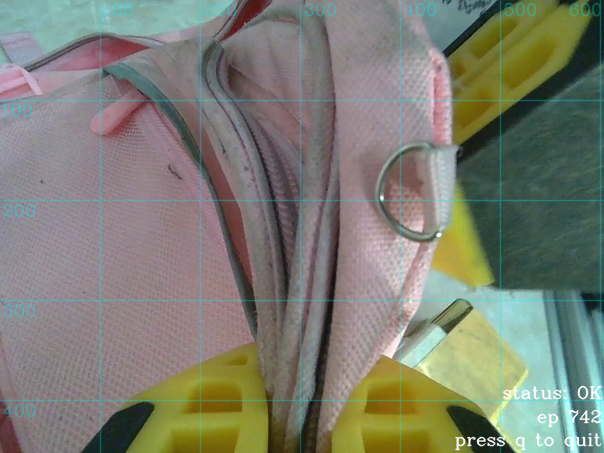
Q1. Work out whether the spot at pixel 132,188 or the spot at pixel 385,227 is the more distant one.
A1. the spot at pixel 132,188

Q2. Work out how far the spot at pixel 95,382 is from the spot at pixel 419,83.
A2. 14.1 centimeters

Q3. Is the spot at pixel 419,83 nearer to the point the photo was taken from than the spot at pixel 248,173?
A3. yes

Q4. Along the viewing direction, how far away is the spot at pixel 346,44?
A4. 7.2 centimeters

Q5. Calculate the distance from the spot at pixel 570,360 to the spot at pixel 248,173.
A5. 33.6 centimeters

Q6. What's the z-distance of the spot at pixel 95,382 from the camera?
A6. 13.2 centimeters

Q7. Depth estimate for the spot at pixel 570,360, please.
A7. 29.7 centimeters

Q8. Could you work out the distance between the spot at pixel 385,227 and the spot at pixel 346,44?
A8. 3.7 centimeters

